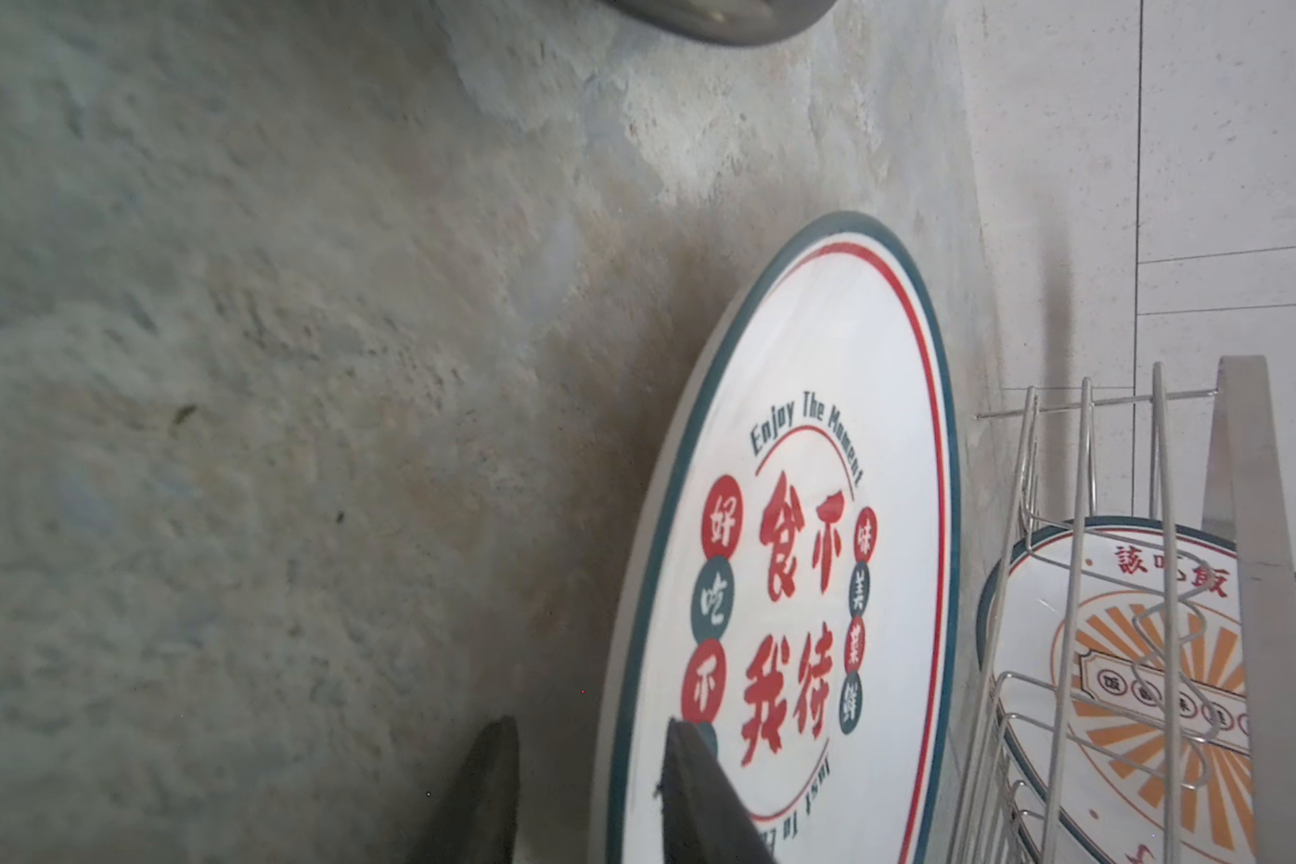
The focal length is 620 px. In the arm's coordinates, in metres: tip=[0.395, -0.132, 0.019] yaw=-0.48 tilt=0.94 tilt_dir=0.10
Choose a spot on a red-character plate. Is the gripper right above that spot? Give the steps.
Red-character plate: at (788, 574)
Spot straight below the gripper: (583, 755)
Error right in the image: about 0.086 m
Error up in the image: about 0.006 m
Image right, in the arm's axes = (cos(yaw), sin(yaw)) = (cos(-0.48), sin(-0.48)) = (0.887, -0.462)
Image up, in the arm's axes = (-sin(yaw), cos(yaw)) = (0.462, 0.887)
Move = error right * image right + error up * image up = 0.086 * (0.887, -0.462) + 0.006 * (0.462, 0.887) = (0.079, -0.034) m
Target = tip + move = (0.395, -0.132) + (0.079, -0.034) = (0.474, -0.166) m
Length of the move = sqrt(0.079^2 + (-0.034)^2) = 0.086 m
Lined up (within 0.02 m)? 0.086 >= 0.02, so no
